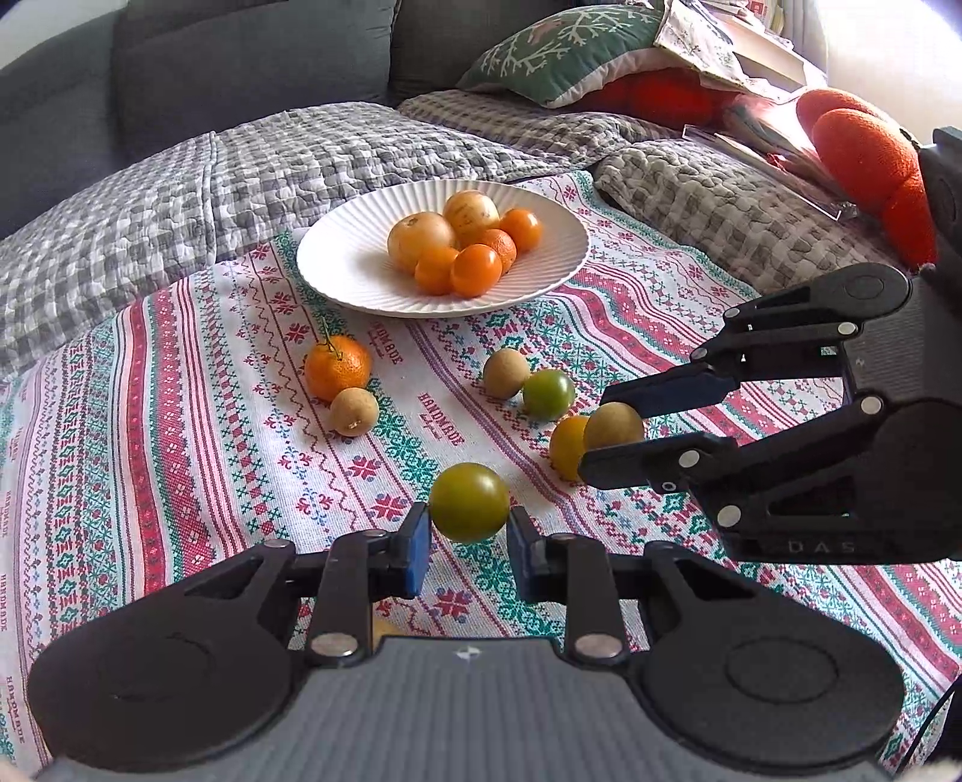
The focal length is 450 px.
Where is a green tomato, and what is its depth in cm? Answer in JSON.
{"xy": [469, 503], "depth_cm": 14.7}
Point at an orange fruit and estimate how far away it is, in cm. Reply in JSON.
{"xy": [335, 365], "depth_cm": 23.4}
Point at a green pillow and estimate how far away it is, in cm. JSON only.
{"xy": [563, 58], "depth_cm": 46.8}
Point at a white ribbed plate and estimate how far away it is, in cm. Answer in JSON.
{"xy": [342, 256], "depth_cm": 31.4}
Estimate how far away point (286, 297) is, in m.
0.312
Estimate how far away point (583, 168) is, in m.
0.446
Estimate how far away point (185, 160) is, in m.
0.494
